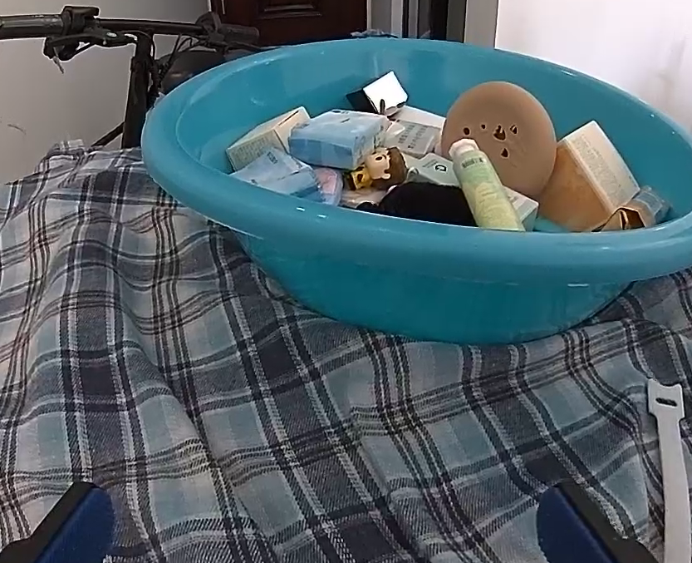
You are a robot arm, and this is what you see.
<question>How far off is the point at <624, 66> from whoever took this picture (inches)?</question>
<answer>56.8</answer>
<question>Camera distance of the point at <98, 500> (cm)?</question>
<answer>9.3</answer>
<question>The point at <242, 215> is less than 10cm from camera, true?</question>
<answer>No.</answer>
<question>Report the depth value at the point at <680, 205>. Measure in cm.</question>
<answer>24.8</answer>
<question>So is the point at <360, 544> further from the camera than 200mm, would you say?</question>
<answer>No.</answer>
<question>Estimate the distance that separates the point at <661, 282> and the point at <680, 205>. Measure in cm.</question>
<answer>4.7</answer>
